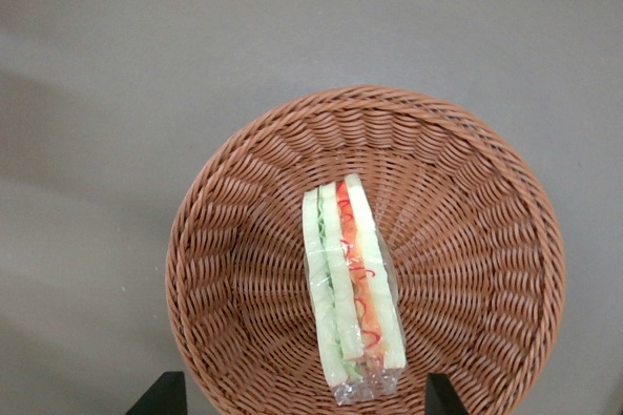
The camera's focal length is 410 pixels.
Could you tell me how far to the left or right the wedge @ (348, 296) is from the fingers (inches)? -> right 0.7 inches
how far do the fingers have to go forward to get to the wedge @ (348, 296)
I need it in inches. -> 3.4 inches
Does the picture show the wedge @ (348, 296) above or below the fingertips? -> above
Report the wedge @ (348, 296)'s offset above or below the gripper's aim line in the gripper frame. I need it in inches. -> up 0.4 inches
